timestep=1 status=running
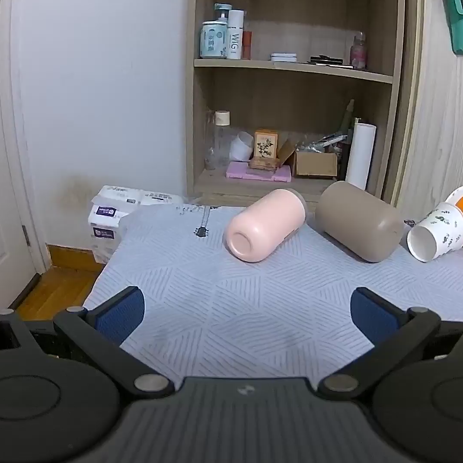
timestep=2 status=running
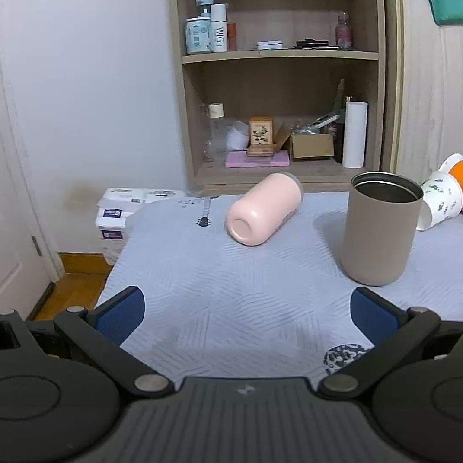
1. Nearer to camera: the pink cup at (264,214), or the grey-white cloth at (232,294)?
grey-white cloth
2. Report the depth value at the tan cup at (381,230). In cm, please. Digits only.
28.3
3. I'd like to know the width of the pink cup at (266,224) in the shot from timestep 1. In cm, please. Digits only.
5.8
